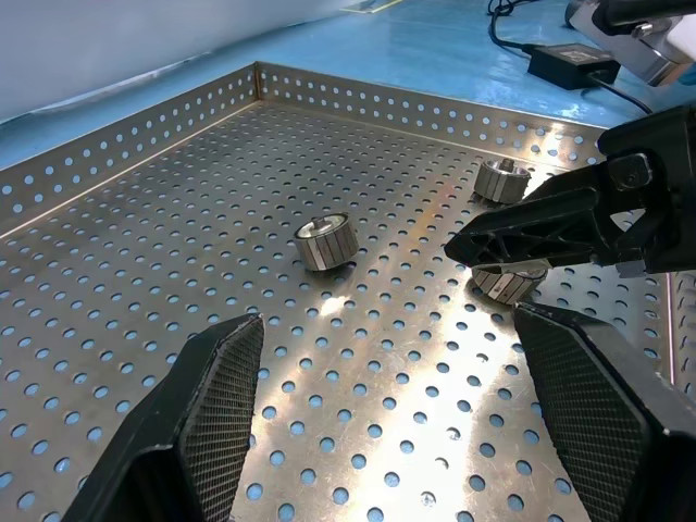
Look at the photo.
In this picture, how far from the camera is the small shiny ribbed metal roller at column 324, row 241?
About 0.242 m.
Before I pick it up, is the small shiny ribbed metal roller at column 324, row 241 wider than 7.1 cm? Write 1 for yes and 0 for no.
0
